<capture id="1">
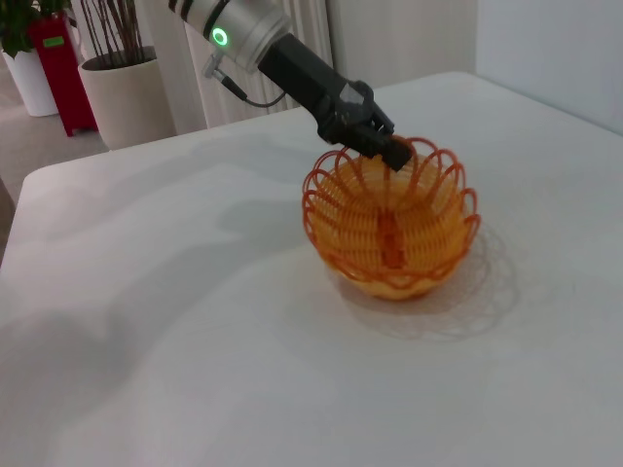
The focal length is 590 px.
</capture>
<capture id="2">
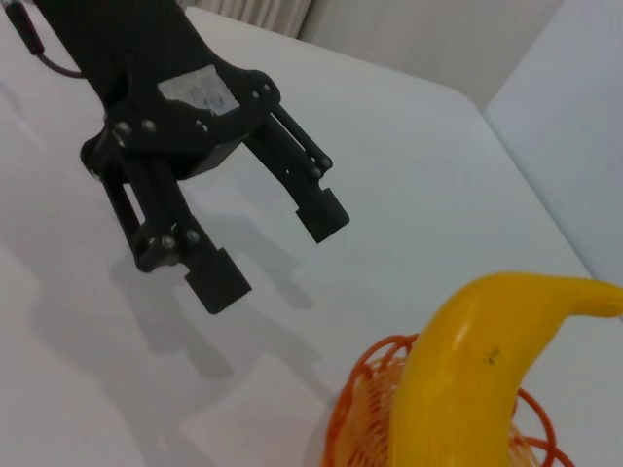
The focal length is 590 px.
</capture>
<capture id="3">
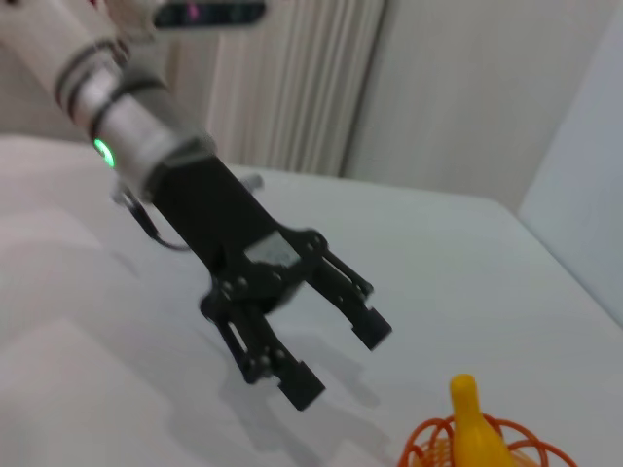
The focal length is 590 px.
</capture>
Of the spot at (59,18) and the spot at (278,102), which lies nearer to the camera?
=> spot at (59,18)
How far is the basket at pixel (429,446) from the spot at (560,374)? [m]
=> 0.194
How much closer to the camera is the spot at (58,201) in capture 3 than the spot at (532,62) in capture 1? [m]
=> 0.187
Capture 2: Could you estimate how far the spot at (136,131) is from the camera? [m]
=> 0.209
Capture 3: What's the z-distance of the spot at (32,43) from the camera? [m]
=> 0.320
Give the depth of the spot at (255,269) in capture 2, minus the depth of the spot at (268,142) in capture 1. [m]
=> -0.378
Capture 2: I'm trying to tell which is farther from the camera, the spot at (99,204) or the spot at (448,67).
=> spot at (448,67)
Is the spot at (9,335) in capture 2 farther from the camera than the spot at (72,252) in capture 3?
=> no
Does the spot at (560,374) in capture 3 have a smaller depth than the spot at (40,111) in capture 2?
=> no
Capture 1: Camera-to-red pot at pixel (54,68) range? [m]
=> 2.391
